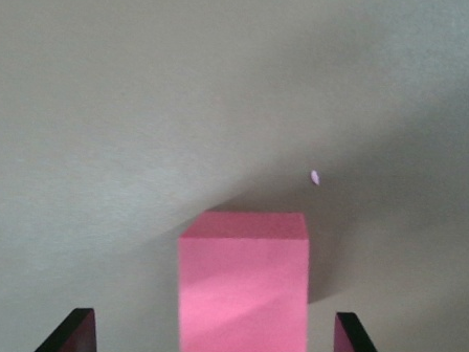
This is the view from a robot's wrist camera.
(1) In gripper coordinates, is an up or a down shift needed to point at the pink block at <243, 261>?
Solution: Up
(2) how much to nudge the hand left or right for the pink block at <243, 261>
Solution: Right: 1.1 centimetres
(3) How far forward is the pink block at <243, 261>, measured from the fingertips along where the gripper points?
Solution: 2.5 centimetres
